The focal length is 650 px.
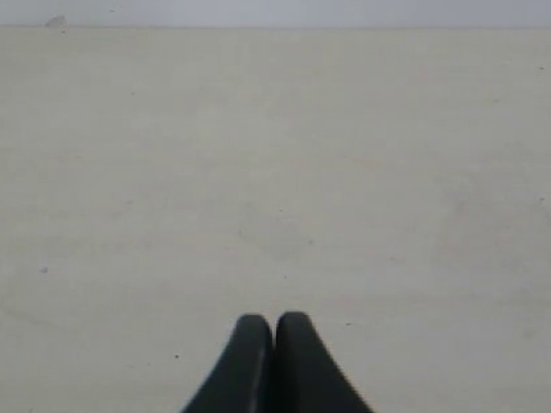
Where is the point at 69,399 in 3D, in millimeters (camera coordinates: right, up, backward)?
(-97, -90, -313)

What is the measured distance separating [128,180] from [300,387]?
380 mm

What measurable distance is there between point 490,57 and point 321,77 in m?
0.17

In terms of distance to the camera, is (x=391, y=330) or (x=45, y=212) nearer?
(x=391, y=330)

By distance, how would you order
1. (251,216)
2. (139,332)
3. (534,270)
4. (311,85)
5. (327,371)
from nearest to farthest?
(327,371) < (139,332) < (534,270) < (251,216) < (311,85)

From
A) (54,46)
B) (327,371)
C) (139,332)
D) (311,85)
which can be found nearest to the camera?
(327,371)

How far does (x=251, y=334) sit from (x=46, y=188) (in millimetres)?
373

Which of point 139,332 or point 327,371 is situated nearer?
point 327,371

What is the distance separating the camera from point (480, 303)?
36.1cm

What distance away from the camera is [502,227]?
41.3cm

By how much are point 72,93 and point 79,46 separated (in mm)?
97

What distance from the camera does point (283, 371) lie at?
9.6cm

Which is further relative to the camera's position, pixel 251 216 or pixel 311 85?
pixel 311 85

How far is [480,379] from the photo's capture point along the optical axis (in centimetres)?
32.1

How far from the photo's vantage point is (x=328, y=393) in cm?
8.9

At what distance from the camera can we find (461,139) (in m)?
0.50

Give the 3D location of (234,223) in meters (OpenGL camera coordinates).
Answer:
(-0.026, -0.010, -0.416)

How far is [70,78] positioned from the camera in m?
0.58

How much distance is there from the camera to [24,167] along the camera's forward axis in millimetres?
466

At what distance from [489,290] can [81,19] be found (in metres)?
0.50

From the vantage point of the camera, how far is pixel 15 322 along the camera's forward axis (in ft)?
1.15

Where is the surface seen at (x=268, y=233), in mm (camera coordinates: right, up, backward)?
(-4, -17, -407)

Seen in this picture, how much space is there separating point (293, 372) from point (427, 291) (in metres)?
0.29
